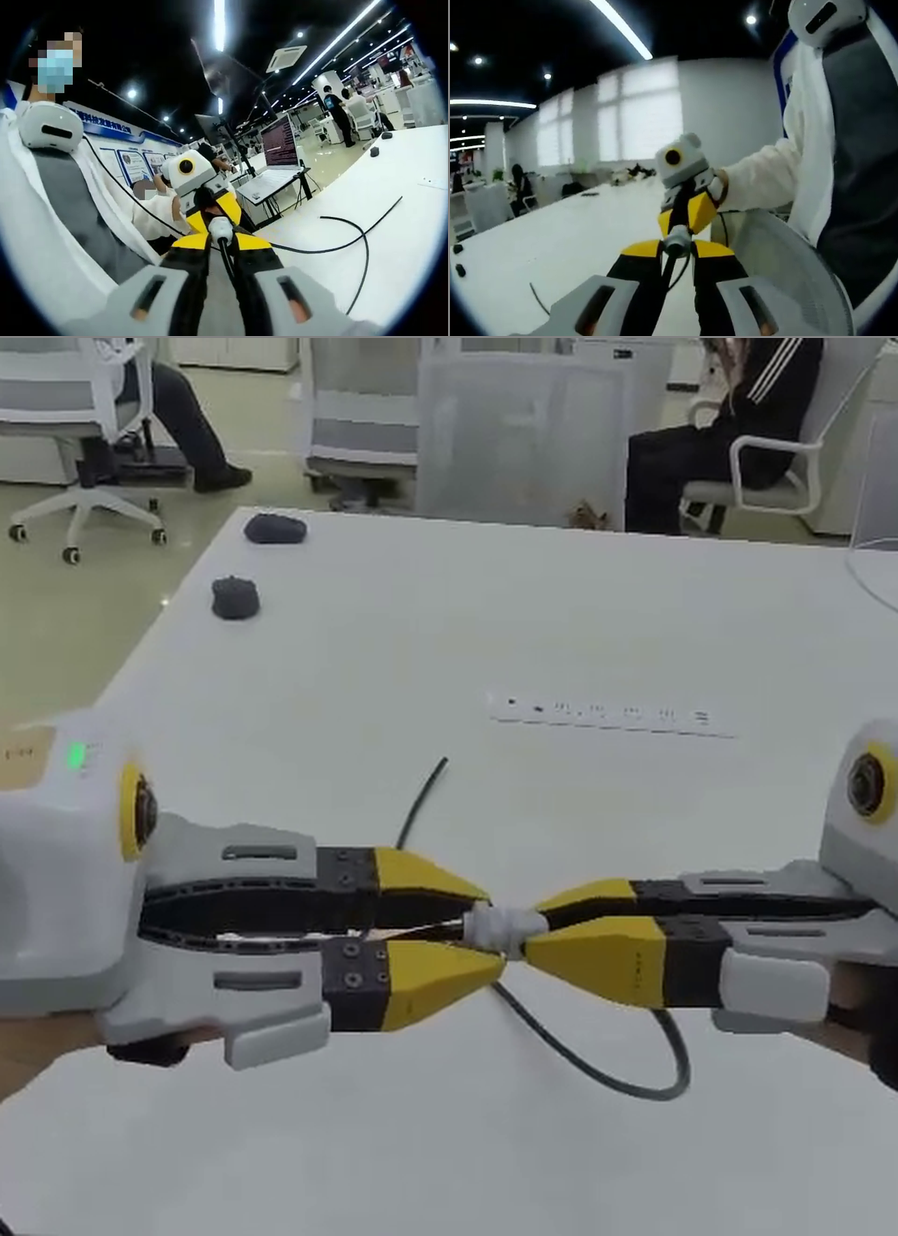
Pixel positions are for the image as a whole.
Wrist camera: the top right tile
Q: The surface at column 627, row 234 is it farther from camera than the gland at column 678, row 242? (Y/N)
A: Y
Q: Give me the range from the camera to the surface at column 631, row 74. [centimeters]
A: 245.2 cm
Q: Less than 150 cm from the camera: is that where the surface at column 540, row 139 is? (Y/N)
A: N
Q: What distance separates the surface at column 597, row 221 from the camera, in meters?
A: 0.777 m
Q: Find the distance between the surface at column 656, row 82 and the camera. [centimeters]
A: 240.1 cm
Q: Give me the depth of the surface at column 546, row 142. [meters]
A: 2.947 m
